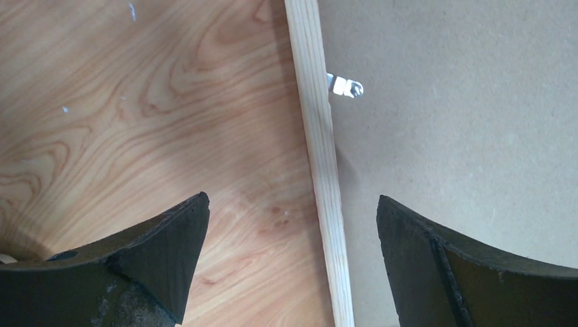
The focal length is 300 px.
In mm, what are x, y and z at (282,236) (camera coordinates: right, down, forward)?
(-8, 47, 196)

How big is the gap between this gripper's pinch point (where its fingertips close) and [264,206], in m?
0.04

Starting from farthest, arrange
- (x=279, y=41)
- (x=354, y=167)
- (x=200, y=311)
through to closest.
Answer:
(x=200, y=311) → (x=354, y=167) → (x=279, y=41)

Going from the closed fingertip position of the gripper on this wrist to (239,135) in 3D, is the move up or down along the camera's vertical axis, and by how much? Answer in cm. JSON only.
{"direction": "up", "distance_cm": 3.5}

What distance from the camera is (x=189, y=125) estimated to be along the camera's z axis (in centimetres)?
16.1

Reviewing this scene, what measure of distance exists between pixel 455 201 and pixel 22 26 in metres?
0.25

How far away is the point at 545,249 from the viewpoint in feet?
0.70

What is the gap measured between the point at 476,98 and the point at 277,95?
11.0cm

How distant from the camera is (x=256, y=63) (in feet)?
0.49

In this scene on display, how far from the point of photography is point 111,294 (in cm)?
6.9

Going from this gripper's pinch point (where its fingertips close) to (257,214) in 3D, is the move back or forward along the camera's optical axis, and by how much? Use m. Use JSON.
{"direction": "forward", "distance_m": 0.039}

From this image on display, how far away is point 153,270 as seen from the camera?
90 millimetres

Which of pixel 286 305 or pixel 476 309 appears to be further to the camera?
pixel 286 305

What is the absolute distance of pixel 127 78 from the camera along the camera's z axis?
149 mm

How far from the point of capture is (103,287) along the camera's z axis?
0.07 m

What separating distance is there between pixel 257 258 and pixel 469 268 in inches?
6.06

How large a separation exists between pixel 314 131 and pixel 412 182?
2.86 inches

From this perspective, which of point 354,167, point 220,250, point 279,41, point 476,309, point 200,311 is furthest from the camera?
point 200,311

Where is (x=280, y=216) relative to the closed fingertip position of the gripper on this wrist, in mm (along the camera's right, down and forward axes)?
(-8, 15, 40)

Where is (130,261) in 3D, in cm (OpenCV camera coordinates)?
(-4.3, 2.5, 7.7)

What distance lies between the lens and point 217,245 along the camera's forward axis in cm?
19.7

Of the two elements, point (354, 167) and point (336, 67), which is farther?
point (354, 167)

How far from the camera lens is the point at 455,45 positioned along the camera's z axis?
5.89 inches

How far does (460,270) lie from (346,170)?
10.6cm

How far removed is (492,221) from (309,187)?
13.0 centimetres

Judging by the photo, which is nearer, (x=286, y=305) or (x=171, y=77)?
(x=171, y=77)

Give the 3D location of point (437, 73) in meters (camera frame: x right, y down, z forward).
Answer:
(0.076, -0.049, 0.155)
